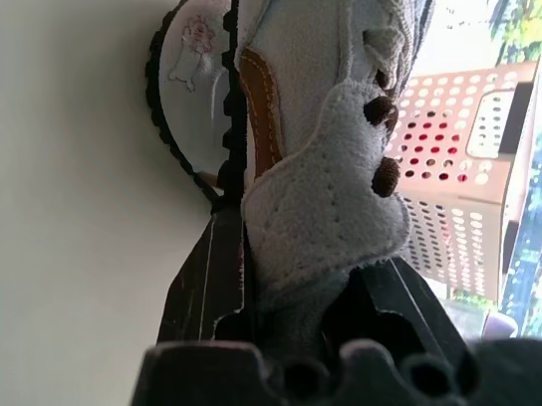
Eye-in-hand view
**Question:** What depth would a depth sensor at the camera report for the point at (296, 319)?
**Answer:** The camera is 0.065 metres from the point at (296, 319).

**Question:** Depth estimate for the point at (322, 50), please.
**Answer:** The camera is 0.073 metres from the point at (322, 50).

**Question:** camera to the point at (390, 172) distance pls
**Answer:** That's 0.066 metres.

